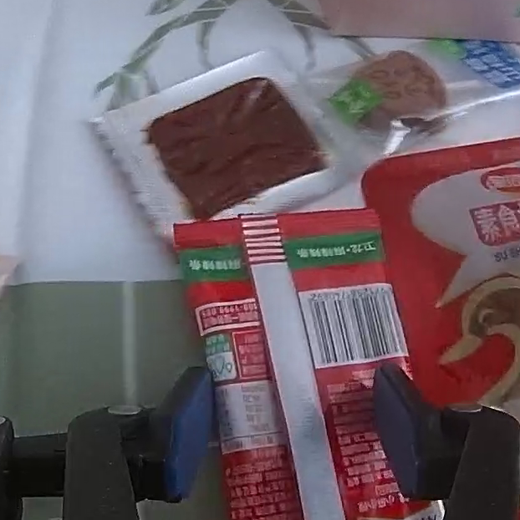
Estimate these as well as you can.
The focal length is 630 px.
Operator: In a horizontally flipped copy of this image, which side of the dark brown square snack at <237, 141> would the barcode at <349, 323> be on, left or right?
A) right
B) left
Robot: B
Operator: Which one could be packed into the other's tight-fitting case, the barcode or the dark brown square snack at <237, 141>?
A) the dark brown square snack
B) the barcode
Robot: B
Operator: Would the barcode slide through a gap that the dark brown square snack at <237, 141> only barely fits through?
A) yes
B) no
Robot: A
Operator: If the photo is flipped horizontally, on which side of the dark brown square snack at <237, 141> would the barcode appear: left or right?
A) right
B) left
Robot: B
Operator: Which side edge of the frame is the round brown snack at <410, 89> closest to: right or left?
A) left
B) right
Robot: B
